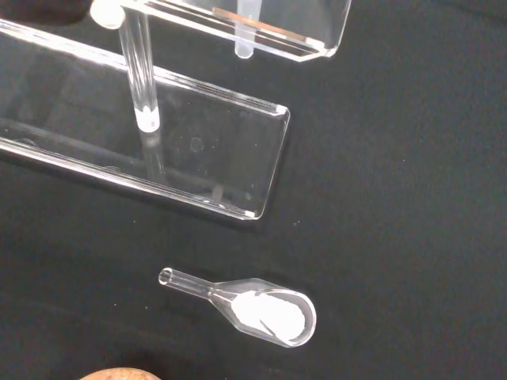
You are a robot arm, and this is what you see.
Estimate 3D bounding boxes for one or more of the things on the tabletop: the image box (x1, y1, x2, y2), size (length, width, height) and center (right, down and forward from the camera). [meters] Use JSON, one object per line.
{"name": "clear glass weighing funnel", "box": [158, 268, 316, 348], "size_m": [0.107, 0.034, 0.020], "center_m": [-0.011, 0.074, 0.320]}

